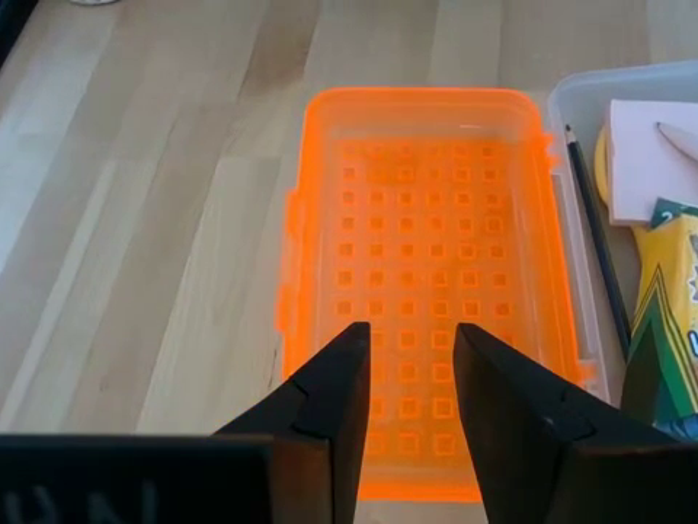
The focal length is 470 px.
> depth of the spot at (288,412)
0.065 m
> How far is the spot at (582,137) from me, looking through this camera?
0.273 m
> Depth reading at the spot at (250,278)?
0.293 m
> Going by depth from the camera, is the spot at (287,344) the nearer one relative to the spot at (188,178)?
yes
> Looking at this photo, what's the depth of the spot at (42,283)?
0.325 m
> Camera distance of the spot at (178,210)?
0.324 m
